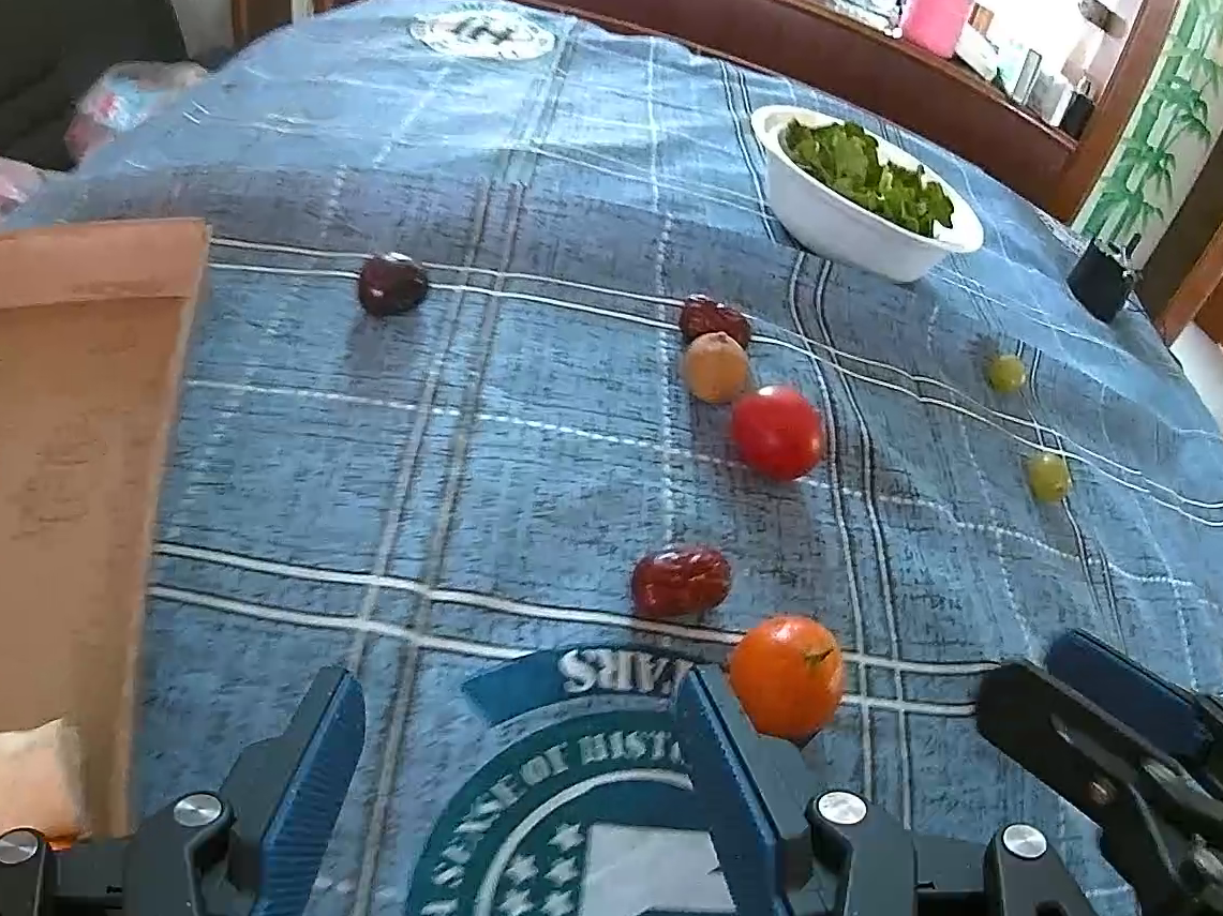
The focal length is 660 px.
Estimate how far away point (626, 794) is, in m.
0.161
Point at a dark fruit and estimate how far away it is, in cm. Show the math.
Location: (392, 286)
Opposite edges: (357, 290), (428, 278)
Span in the image = √((428 − 357)² + (290 − 278)²) = 72 px
Physical span ≈ 2.8 cm
Depth = focal length × physical span / span in the image = 660 × 2.8 / 72 = 25.7 cm
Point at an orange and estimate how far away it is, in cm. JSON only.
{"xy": [786, 667], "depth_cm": 15.9}
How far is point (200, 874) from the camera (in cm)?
6.4
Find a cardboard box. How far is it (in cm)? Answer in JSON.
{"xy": [35, 421], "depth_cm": 19.3}
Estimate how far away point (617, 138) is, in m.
0.374
